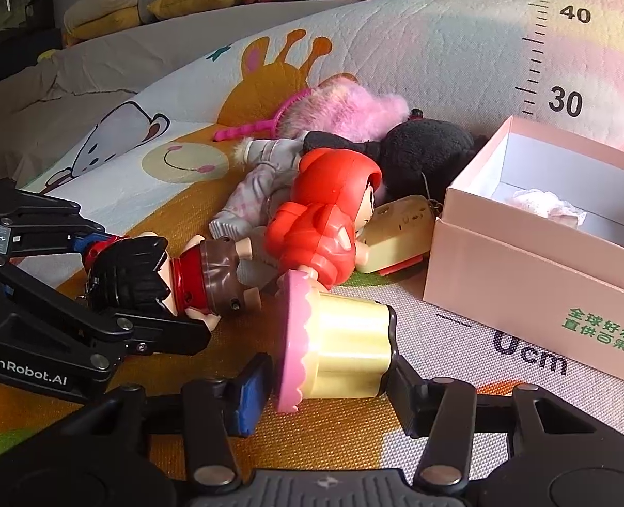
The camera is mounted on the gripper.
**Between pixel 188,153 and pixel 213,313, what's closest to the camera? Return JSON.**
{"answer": "pixel 213,313"}

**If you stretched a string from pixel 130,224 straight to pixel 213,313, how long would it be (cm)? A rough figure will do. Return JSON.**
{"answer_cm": 16}

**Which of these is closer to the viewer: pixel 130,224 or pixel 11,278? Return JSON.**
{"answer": "pixel 11,278"}

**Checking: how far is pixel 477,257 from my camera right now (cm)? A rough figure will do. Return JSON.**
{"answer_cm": 17}

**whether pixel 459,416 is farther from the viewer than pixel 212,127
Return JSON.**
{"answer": false}

